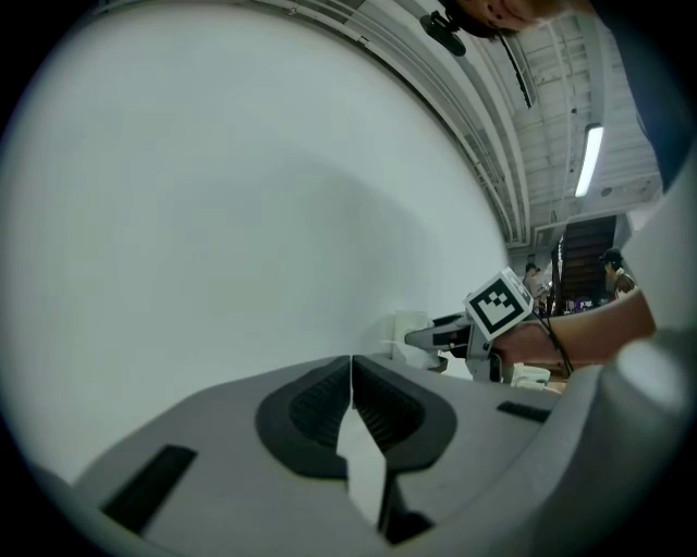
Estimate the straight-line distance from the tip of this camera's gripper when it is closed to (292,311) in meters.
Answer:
0.13

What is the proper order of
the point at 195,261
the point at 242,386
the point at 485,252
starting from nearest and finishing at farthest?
the point at 242,386
the point at 195,261
the point at 485,252

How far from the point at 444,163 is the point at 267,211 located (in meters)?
0.86

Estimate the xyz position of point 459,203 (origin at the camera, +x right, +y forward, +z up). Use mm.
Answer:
(517, 650, 350)

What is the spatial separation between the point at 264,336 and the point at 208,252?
12.2cm

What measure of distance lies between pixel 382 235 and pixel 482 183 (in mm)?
1810

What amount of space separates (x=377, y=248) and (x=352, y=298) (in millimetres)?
111

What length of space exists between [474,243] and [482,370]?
78.1 centimetres

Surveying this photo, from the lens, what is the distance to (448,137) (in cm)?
81.7

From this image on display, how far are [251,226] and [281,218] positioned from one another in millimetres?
43

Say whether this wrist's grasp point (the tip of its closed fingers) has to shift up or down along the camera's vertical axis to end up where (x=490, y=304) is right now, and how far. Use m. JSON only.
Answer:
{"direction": "up", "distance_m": 0.021}

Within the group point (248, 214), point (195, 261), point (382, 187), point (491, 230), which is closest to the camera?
point (195, 261)

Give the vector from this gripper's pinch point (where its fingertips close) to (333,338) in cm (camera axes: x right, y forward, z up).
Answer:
(-3.1, 13.3, -4.0)

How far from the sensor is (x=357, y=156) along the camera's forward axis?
30.2 centimetres

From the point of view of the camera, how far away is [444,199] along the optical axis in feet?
1.79

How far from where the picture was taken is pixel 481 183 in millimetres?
1247

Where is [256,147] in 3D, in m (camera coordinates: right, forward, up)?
(-0.139, 0.189, 0.197)

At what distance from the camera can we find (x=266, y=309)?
19.2 centimetres

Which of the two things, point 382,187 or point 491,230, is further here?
point 491,230

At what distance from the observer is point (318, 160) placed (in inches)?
9.76

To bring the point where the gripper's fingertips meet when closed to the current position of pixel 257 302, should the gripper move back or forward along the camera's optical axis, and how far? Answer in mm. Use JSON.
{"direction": "forward", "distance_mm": 77}

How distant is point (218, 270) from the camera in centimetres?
16.2

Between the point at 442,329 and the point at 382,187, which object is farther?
the point at 382,187

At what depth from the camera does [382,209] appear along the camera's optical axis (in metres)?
0.33

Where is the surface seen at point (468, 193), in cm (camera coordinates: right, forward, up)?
(74.4, 82.0, 53.0)

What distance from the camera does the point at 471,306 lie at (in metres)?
0.18

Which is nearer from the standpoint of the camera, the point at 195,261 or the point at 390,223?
the point at 195,261
